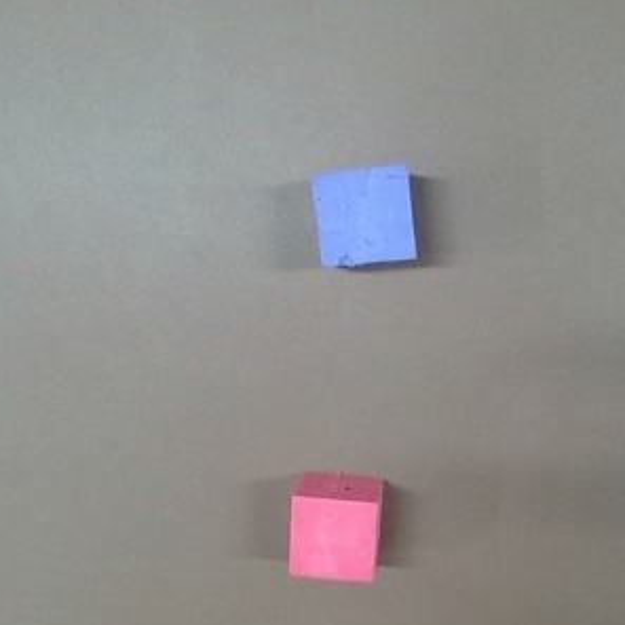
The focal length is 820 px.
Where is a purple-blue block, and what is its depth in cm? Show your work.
Location: (364, 207)
Edges: (359, 170), (370, 263)
Size in pixels = √((370 - 359)² + (263 - 170)²) = 94 px
Physical size ≈ 5.8 cm
Depth = focal length × physical size / size in pixels = 820 × 5.8 / 94 = 50.6 cm
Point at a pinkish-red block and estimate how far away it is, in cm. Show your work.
Location: (336, 505)
Edges: (329, 577), (340, 474)
Size in pixels = √((340 - 329)² + (577 - 474)²) = 104 px
Physical size ≈ 7.6 cm
Depth = focal length × physical size / size in pixels = 820 × 7.6 / 104 = 59.9 cm
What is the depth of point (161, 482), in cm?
62.6
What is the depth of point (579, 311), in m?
0.580
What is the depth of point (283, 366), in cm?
60.1
